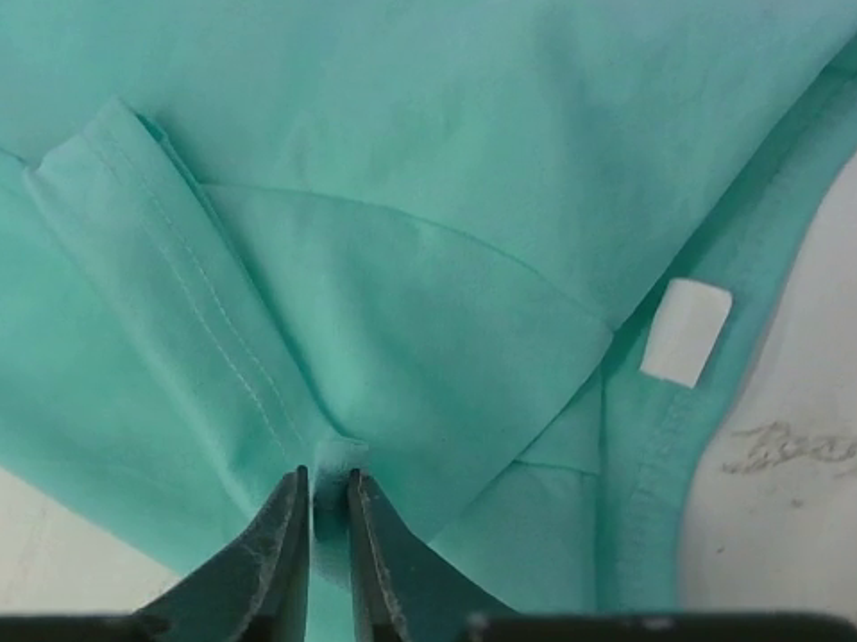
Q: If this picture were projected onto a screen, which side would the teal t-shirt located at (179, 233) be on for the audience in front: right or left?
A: left
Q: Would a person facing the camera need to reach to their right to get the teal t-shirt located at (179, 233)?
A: yes
